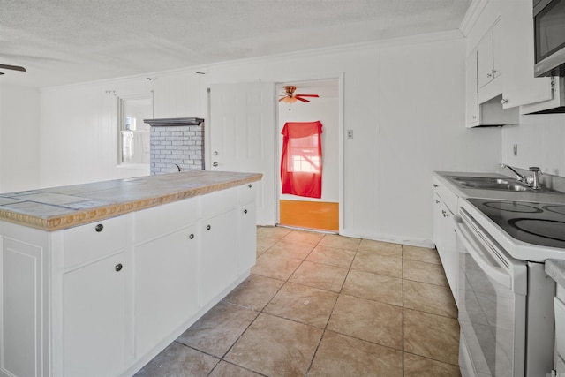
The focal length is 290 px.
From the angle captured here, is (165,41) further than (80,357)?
Yes

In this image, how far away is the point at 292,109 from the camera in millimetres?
6379

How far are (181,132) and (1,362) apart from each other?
3.95 metres

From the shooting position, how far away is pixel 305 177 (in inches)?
251

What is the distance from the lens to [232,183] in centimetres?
207

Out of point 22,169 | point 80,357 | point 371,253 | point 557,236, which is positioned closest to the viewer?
point 557,236

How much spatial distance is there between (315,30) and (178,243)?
2.76 m

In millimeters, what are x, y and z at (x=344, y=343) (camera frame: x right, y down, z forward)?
(367, 912, 1695)

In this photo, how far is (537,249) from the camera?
2.56 ft

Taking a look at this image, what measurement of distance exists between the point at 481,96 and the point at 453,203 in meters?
1.10

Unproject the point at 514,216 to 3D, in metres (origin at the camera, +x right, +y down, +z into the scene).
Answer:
(0.96, 0.12, 1.18)

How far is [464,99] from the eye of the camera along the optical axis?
10.3 ft

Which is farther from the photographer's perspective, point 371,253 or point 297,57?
point 297,57

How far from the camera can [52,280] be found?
3.31ft

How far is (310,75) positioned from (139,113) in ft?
12.0

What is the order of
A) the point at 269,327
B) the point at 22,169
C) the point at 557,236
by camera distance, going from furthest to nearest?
the point at 22,169 → the point at 269,327 → the point at 557,236

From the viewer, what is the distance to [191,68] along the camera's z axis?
4629 mm

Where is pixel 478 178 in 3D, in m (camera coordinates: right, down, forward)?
(1.77, -0.09, 2.59)

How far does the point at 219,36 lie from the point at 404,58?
7.19 ft

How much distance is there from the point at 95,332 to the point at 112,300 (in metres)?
0.13

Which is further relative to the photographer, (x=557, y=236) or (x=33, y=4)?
(x=33, y=4)

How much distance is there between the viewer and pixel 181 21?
301 centimetres

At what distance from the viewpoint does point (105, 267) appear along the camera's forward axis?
119cm
